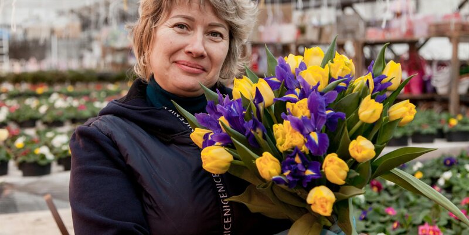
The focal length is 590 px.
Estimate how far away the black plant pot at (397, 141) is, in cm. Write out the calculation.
Edges: (388, 142), (408, 141)
Physical span ≈ 18.6 cm
Span in the image = √((408 − 388)² + (142 − 141)²) = 20 px
Distance from the camera = focal length × physical span / span in the image = 590 × 18.6 / 20 = 548.7 cm
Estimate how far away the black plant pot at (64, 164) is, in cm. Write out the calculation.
Edges: (66, 156), (66, 170)
Physical span ≈ 12.0 cm
Span in the image = 170 − 156 = 14 px
Distance from the camera = focal length × physical span / span in the image = 590 × 12.0 / 14 = 505.7 cm
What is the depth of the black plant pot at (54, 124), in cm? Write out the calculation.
Edges: (44, 124), (63, 122)
Physical span ≈ 25.2 cm
Span in the image = √((63 − 44)² + (124 − 122)²) = 19 px
Distance from the camera = focal length × physical span / span in the image = 590 × 25.2 / 19 = 782.5 cm
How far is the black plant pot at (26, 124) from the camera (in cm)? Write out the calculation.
Edges: (17, 123), (36, 122)
Physical span ≈ 24.3 cm
Span in the image = √((36 − 17)² + (123 − 122)²) = 19 px
Distance from the camera = focal length × physical span / span in the image = 590 × 24.3 / 19 = 754.6 cm
